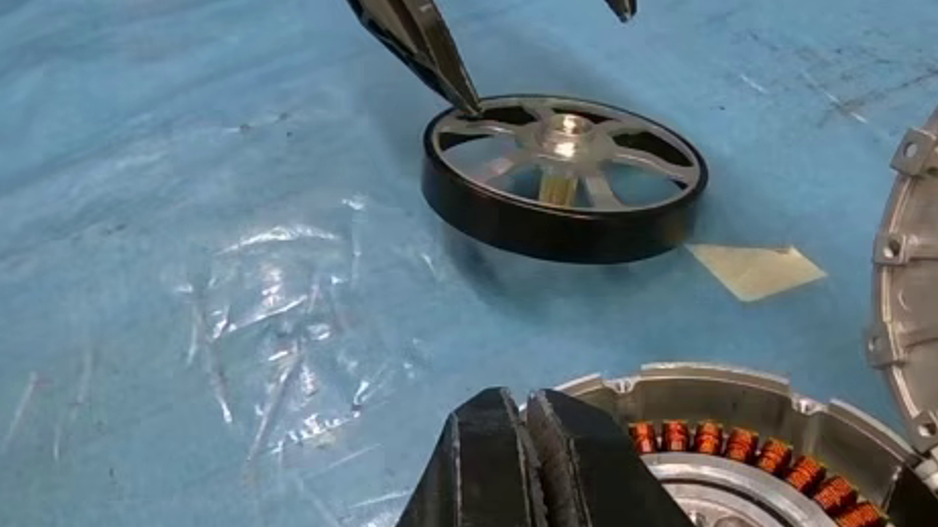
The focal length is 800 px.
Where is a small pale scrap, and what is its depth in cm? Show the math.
Location: (751, 271)
Edges: (712, 273), (824, 276)
Size in pixels = sqrt((824 - 712)^2 + (276 - 273)^2) = 112 px
Actual size ≈ 2.9 cm
Depth = focal length * actual size / size in pixels = 800 * 2.9 / 112 = 20.7 cm
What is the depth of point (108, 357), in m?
0.251
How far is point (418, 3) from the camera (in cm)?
20.9
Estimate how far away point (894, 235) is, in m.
0.140
